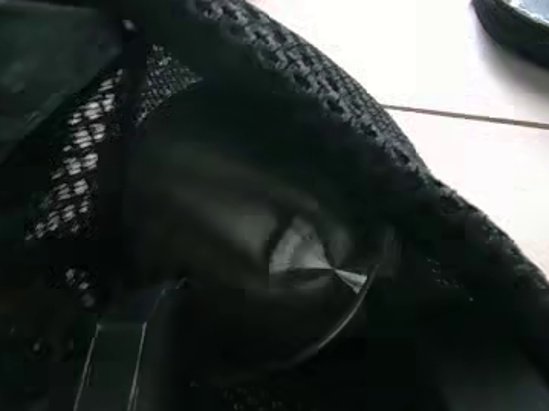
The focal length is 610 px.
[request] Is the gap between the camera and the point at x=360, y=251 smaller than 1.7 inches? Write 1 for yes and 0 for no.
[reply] 0
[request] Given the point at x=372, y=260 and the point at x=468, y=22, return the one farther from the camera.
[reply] point at x=468, y=22
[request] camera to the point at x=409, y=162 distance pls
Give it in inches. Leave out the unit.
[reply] 3.0
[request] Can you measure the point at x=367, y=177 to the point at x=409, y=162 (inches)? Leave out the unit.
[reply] 0.2
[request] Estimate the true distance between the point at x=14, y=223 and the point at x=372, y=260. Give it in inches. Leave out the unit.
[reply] 2.1
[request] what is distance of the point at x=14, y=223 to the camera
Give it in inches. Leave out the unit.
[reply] 3.5
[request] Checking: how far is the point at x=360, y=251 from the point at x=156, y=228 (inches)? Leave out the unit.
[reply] 1.3
